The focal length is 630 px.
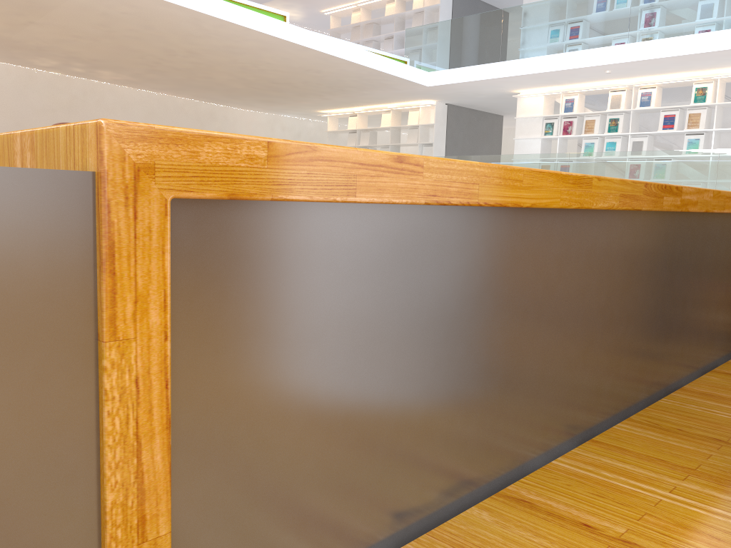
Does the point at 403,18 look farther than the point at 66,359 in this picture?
Yes

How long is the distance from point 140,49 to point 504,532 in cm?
967

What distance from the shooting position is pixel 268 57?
9.00m

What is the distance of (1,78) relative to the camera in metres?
9.99

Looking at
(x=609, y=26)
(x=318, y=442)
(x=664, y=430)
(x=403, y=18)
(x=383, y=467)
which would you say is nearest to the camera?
(x=318, y=442)

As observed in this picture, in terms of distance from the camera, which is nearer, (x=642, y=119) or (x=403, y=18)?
(x=642, y=119)

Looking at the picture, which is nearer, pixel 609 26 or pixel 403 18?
pixel 609 26

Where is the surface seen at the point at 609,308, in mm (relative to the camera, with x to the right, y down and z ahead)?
(396, 56, 1028)

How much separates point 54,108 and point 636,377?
11429 millimetres

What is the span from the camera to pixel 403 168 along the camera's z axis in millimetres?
613

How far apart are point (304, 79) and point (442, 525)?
10.1m

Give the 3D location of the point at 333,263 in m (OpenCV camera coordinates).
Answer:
(-0.03, -0.01, 0.57)

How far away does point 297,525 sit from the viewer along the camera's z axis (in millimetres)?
573

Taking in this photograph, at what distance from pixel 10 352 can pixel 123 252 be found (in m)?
0.09

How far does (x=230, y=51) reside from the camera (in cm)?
885

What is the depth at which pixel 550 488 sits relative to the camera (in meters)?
0.82

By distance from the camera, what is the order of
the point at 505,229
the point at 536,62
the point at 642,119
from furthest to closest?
1. the point at 642,119
2. the point at 536,62
3. the point at 505,229

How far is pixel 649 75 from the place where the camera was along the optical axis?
8.49m

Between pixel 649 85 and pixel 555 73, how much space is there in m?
1.40

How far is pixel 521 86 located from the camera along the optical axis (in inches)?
379

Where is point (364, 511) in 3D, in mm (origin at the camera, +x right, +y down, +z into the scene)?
(-1, 240, 640)

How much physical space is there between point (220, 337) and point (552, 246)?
53 cm

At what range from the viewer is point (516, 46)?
29.2 ft
